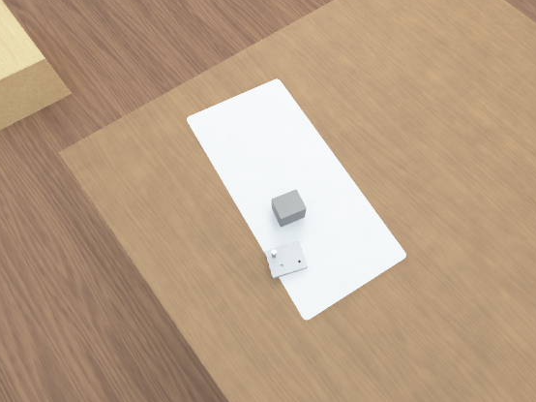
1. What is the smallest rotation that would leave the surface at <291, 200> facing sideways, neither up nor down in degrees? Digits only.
90
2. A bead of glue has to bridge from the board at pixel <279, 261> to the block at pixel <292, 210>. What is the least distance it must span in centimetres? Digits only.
3.9
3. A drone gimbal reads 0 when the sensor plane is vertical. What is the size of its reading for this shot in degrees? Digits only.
66
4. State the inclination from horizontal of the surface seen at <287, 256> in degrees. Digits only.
0
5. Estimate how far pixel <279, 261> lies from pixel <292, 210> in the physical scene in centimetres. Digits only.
9.5
